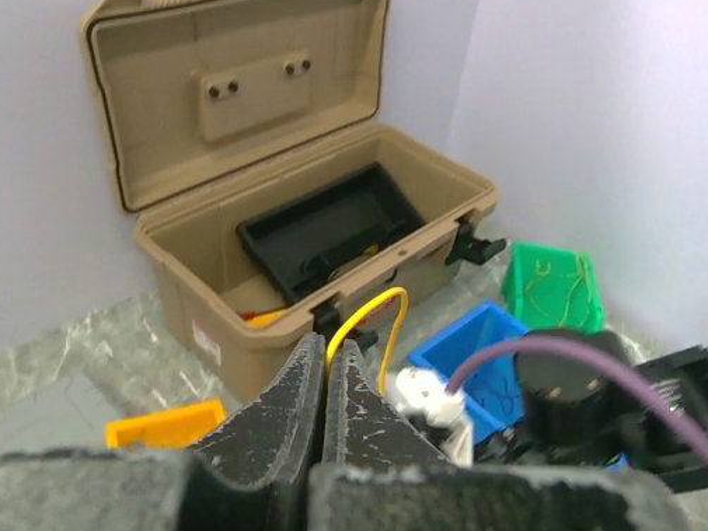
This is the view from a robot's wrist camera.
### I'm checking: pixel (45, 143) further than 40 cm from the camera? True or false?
true

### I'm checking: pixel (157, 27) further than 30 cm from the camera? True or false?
true

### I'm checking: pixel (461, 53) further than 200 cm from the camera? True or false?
false

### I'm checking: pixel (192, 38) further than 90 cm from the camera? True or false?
false

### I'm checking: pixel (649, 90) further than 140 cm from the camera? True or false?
false

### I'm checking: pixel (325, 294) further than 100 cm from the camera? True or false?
false

